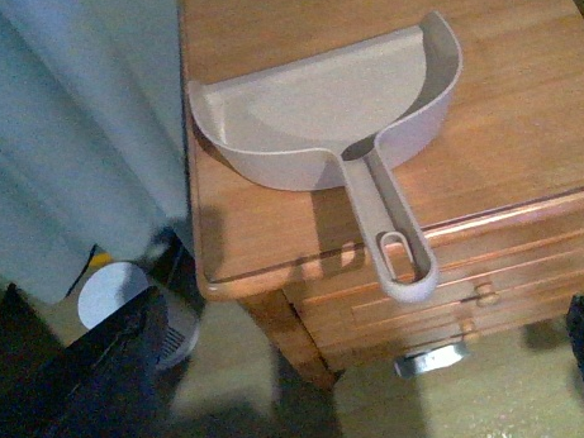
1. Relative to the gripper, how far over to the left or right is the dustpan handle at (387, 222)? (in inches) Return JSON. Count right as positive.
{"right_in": 1.2}
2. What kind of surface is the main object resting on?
It is resting on the top of a brown wooden piece of furniture with drawers.
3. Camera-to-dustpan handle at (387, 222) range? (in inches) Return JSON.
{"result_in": 11.8}
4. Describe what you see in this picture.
A light grey dustpan lies on a wooden cabinet with its handle sticking out over the front edge, next to a pale blue curtain and a white cylindrical object on the floor.
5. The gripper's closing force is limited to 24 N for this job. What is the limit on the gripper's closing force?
The closing force is limited to 24 N.
